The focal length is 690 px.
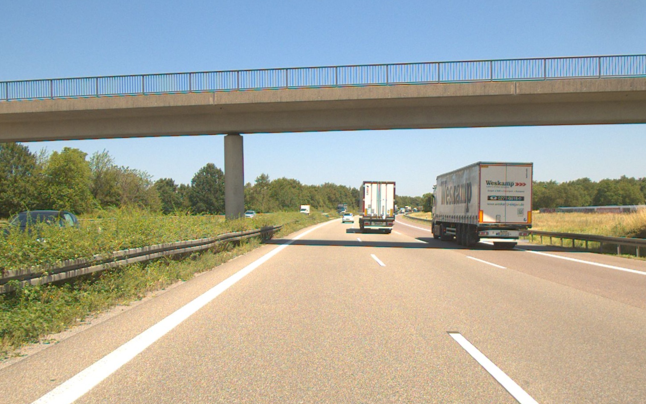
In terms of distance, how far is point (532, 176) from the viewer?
31.4m

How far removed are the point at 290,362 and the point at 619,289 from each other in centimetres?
1026

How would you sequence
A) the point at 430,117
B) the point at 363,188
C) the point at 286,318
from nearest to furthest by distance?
the point at 286,318 → the point at 430,117 → the point at 363,188

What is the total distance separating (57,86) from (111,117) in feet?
9.84

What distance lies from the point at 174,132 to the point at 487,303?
1043 inches

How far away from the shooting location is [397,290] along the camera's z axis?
1395 cm

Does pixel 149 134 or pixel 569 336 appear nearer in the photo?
pixel 569 336

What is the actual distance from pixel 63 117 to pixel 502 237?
2372cm

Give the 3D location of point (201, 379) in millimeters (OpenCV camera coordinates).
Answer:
(-1125, 1560, 6376)

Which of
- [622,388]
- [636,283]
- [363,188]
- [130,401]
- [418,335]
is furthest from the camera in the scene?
[363,188]

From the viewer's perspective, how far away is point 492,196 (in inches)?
1236

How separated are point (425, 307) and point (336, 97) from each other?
21.9 meters

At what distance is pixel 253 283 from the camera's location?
14.9m

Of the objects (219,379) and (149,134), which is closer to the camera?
(219,379)

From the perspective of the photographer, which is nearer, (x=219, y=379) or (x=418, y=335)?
(x=219, y=379)

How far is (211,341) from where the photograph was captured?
8.11 metres

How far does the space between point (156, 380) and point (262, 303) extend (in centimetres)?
537

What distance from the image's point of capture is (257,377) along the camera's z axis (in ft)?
21.1

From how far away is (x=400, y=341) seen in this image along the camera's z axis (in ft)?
27.4

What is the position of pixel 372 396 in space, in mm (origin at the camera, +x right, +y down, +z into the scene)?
(420, 1580, 5856)

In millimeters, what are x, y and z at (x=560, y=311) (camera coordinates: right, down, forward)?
(3874, 1698, 11105)

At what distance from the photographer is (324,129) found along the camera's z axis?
36.3 meters

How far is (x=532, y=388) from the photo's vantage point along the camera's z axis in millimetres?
6100
